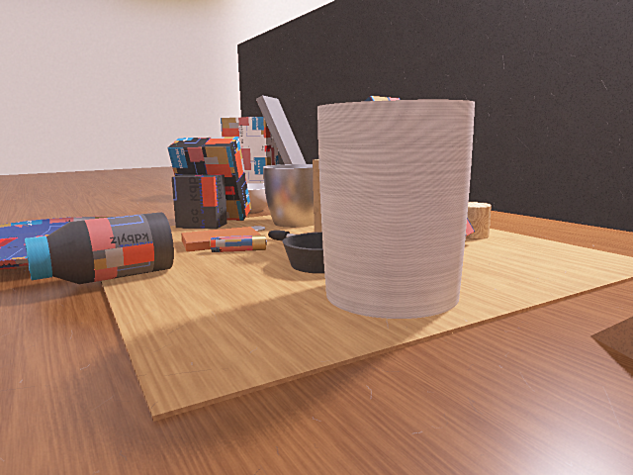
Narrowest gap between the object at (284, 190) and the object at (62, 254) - 167 mm
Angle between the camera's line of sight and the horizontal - 12°
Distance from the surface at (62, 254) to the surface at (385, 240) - 223 mm
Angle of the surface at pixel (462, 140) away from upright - 1°
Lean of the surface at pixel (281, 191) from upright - 5°
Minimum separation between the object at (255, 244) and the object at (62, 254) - 46 mm
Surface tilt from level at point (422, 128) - 90°
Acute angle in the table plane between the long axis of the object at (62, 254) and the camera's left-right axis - 33°
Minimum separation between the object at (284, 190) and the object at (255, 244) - 96 mm
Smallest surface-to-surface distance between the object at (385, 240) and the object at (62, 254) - 123 mm
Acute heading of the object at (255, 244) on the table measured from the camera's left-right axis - 6°
